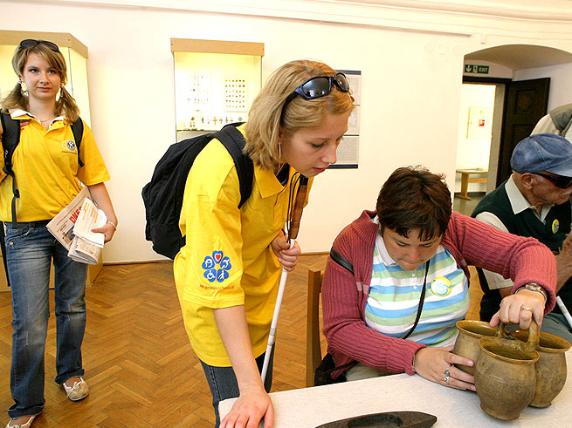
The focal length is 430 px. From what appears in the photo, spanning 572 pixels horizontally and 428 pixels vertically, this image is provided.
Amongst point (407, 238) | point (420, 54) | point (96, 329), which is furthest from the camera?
point (420, 54)

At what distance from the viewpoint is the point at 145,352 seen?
2.84 metres

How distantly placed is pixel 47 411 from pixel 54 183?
119 cm

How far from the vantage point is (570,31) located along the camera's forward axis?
594 cm

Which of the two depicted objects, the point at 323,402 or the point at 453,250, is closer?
the point at 323,402

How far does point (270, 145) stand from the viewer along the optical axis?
1.01m

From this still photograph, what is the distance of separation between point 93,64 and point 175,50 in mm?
884

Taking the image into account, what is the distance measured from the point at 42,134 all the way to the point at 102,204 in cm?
47

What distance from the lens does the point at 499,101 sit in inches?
294

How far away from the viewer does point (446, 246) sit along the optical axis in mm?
1438

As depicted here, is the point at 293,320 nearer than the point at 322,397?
No

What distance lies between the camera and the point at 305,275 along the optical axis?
4.46 meters

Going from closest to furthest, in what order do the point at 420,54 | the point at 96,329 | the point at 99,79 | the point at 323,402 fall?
the point at 323,402
the point at 96,329
the point at 99,79
the point at 420,54

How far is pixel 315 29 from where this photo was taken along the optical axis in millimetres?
4974

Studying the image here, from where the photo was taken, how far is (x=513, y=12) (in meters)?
5.60

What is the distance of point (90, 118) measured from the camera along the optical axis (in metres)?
4.45

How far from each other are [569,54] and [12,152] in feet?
22.8

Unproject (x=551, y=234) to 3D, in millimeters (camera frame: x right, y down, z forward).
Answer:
(1097, 87, 1751)

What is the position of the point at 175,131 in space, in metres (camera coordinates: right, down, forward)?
(-1.23, -0.92, 4.77)

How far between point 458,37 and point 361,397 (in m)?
5.65

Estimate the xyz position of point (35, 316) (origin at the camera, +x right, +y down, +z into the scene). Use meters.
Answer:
(-1.17, 0.48, 2.02)

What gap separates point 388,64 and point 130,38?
9.82ft
